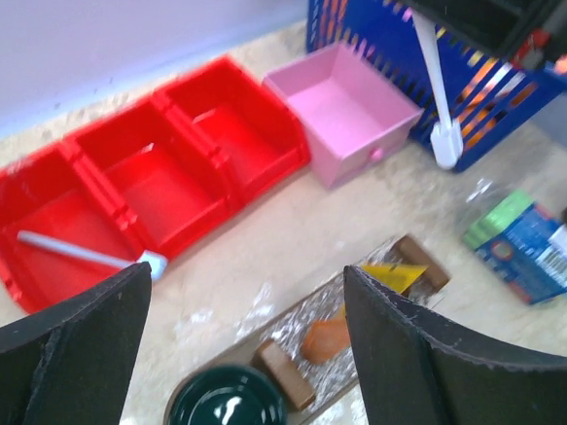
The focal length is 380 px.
> fingers to the yellower toothpaste located at column 392, row 275 how far
Options: 91 millimeters | 162 millimeters
162 millimeters
> If the hand keeps moving straight where it points, how far until the fingertips are level with the dark green cup located at column 227, row 413? (in mm)
8 millimeters
> How far does the hand need to go straight ahead to be even with the deep orange toothpaste located at column 329, row 337?
Options: 50 millimeters | 31 millimeters | 20 millimeters | 80 millimeters
31 millimeters
> How far should the hand move laterally to line up with the deep orange toothpaste located at column 329, row 337?
Options: left: 53 millimeters | right: 53 millimeters
right: 53 millimeters
> The gripper needs to line up with the dark green cup located at column 227, row 413; what side-to-side move does that take?
Options: right: 27 millimeters | left: 27 millimeters
left: 27 millimeters
